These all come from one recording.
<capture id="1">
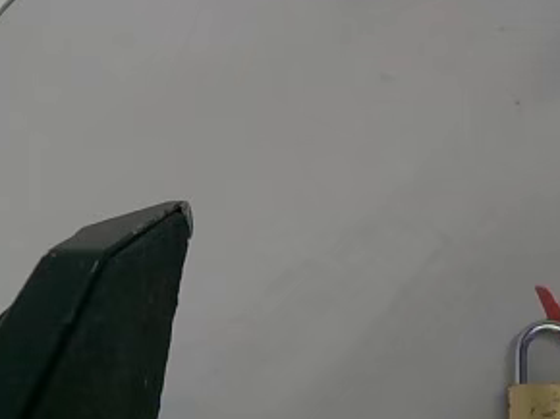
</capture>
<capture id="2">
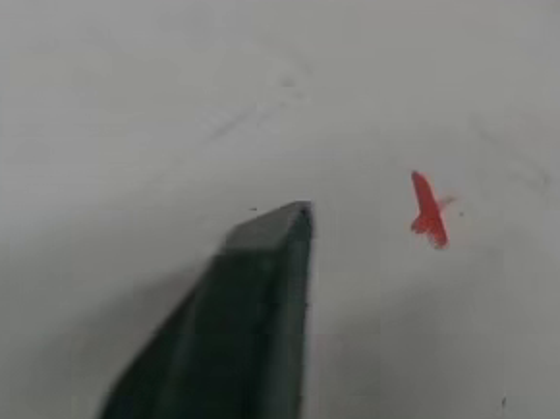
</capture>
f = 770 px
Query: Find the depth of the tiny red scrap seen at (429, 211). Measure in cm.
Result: 13.7 centimetres
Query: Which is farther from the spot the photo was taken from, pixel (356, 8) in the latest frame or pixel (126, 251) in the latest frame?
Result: pixel (356, 8) in the latest frame
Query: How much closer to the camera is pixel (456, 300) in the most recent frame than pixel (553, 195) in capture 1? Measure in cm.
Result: 8.4 centimetres
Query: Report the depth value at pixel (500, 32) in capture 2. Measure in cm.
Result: 16.6 centimetres
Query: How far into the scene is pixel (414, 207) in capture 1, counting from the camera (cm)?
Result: 21.7 centimetres
